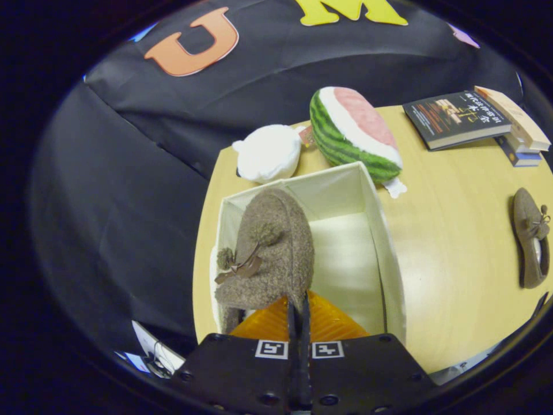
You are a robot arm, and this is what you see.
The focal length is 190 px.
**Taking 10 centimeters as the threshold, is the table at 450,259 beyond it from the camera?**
Yes.

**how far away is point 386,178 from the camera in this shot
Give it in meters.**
About 0.275 meters.

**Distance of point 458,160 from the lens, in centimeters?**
About 24.4 centimeters.

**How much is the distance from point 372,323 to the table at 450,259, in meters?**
About 0.182 meters.

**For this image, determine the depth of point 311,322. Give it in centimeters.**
About 8.7 centimeters.

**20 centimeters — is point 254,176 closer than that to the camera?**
No.

